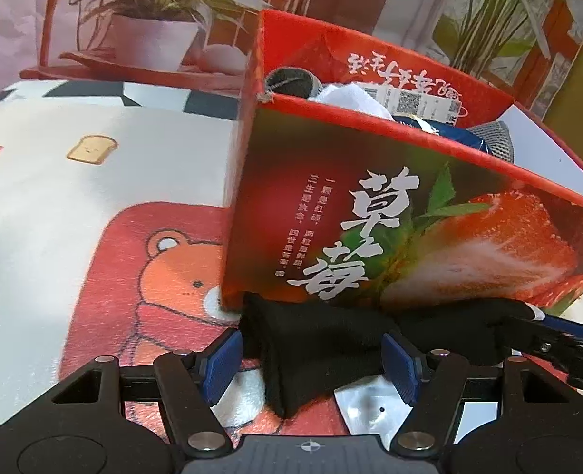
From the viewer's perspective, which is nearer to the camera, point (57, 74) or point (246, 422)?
point (246, 422)

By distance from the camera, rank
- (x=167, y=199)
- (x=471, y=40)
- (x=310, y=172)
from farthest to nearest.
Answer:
(x=471, y=40), (x=167, y=199), (x=310, y=172)

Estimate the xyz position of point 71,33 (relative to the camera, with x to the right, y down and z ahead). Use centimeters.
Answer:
(-34.3, -31.6, 40.4)

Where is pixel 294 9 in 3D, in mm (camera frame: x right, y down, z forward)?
(-1, -319, 427)

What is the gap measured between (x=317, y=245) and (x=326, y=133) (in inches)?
2.22

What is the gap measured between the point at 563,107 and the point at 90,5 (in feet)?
2.713

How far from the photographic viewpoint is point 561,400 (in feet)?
0.198

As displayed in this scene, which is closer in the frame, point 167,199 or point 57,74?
point 167,199

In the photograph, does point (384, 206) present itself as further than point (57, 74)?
No

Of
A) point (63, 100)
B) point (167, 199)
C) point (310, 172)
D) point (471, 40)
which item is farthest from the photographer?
point (471, 40)

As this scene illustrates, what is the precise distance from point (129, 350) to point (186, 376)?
96 mm

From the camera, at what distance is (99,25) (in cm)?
40.7

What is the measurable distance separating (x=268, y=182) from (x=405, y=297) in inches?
4.36

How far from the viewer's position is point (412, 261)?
0.172m

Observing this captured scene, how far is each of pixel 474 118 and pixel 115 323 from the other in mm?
380

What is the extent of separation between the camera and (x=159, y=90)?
0.385 metres

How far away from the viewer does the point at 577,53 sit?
42.1 cm

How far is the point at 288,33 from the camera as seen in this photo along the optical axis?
274mm

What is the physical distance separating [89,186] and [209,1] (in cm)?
34.0

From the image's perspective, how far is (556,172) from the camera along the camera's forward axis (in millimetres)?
256

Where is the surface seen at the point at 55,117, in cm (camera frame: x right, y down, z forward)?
(-24.4, -12.4, 29.2)

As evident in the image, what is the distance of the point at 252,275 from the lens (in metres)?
0.172

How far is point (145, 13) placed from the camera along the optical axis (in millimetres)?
407
